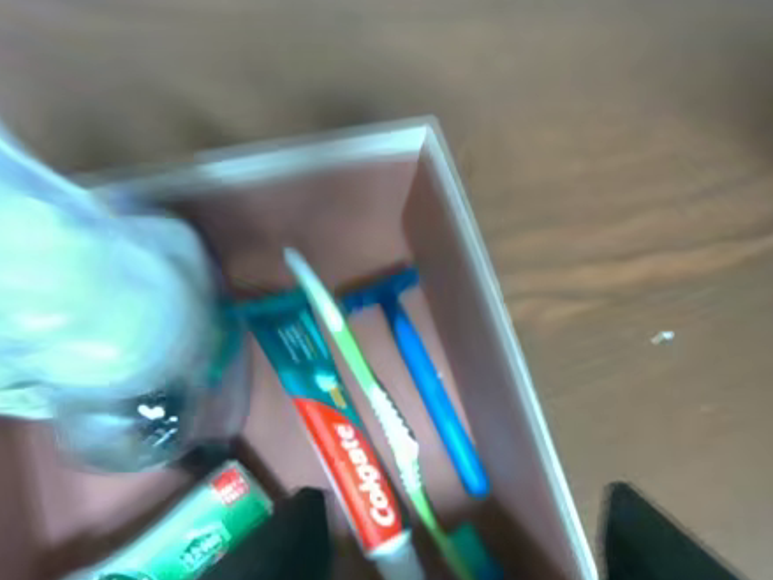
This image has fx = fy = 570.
tool tip to the toothpaste tube at column 280, row 319 (cm): 18
